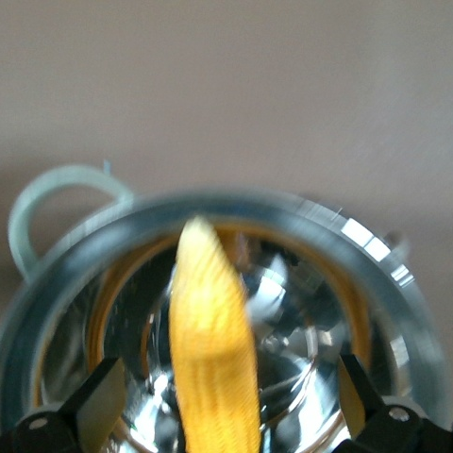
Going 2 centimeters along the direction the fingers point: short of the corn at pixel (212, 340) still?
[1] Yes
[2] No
1
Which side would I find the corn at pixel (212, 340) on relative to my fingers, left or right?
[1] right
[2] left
2
